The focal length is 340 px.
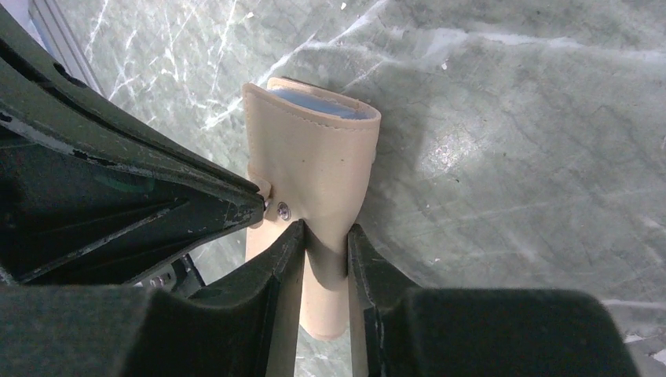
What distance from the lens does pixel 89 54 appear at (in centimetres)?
34.1

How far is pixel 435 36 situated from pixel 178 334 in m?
0.120

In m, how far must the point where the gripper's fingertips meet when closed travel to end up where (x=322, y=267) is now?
0.017

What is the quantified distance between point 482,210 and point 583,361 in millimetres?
101

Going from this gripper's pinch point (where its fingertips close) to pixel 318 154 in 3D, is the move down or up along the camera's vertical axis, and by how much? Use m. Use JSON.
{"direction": "up", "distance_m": 0.030}

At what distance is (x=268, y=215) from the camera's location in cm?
15.6

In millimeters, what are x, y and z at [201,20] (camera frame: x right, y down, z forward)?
(-84, -102, 207)

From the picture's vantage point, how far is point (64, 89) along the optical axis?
0.094 m

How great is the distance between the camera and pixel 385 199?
0.151 meters

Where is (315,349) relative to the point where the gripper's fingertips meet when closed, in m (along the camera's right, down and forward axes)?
(-0.009, 0.082, 0.061)

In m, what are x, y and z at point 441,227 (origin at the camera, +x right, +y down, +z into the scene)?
(0.041, 0.016, 0.137)

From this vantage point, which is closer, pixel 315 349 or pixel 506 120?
pixel 506 120

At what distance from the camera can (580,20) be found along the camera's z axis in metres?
0.095

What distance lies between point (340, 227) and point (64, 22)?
42.6cm

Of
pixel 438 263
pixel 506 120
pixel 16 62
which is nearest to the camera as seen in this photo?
pixel 16 62

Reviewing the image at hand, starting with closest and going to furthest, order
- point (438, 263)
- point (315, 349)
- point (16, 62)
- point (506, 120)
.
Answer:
point (16, 62) → point (506, 120) → point (438, 263) → point (315, 349)

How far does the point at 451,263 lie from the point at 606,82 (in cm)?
8.0

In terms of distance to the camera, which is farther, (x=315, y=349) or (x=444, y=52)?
(x=315, y=349)

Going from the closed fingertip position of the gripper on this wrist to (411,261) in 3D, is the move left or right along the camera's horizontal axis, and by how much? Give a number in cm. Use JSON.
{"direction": "right", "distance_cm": 3.8}

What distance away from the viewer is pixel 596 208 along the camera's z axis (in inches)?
4.03

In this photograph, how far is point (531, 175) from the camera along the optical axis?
112mm

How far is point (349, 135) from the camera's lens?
0.373 ft

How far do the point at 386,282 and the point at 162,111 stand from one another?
253mm

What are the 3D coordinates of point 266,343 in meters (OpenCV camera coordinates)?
(-0.016, 0.035, 0.076)

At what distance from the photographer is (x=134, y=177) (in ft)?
0.349

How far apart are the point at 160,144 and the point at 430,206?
0.337ft
